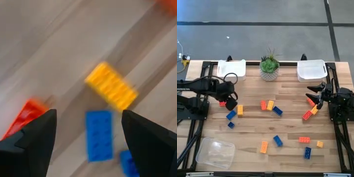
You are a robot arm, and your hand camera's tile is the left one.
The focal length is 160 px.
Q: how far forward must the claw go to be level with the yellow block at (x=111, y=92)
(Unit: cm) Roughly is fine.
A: Around 9 cm.
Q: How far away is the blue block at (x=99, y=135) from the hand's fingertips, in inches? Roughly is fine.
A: Around 4 in.
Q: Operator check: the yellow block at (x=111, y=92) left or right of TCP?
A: Right.
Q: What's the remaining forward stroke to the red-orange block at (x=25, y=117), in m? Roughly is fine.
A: Around 0.08 m.
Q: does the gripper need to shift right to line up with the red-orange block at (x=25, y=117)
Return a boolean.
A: False
